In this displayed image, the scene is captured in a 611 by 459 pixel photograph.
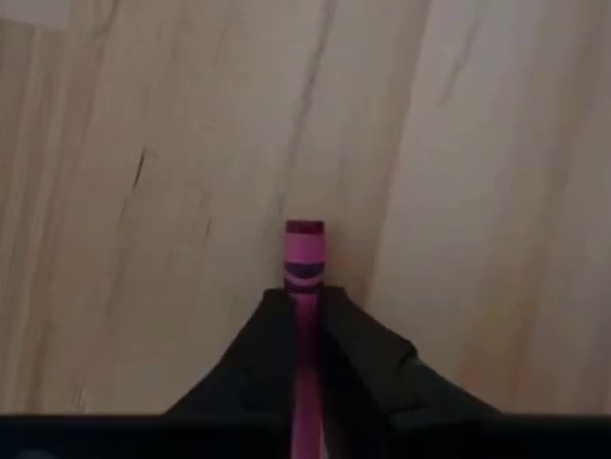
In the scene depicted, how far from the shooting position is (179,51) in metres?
0.10

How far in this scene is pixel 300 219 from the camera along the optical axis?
0.10 meters

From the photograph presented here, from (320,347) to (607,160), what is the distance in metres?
0.07

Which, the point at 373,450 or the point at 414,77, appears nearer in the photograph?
the point at 373,450

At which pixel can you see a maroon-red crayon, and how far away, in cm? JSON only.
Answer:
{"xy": [303, 254], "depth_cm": 9.6}

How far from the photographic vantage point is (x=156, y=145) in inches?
3.87

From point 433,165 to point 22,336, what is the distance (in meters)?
0.09

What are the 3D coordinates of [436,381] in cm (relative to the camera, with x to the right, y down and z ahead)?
(1.7, 2.0, 6.8)

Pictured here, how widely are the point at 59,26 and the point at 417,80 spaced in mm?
73

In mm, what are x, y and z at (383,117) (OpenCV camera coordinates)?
(16, -22, 102)

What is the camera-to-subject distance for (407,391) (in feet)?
0.21

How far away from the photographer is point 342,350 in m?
0.08

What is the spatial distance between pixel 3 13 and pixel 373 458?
0.343ft

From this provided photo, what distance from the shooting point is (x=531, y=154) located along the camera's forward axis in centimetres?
10.4

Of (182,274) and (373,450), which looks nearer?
(373,450)

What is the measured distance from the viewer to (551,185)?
0.10 m

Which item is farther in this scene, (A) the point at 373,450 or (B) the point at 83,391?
(B) the point at 83,391

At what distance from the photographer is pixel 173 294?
0.330ft
